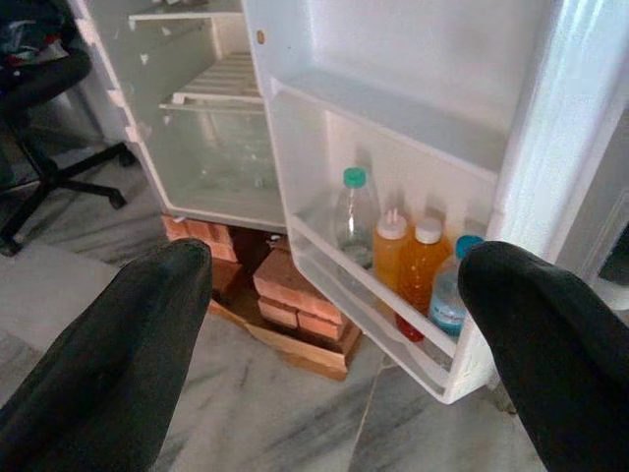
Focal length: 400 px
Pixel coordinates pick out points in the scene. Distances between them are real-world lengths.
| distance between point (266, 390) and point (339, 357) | 171 millimetres |
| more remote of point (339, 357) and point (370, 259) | point (339, 357) |
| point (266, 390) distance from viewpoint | 832 millimetres |
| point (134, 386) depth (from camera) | 62 millimetres |
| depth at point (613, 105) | 268 millimetres |
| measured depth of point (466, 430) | 737 millimetres |
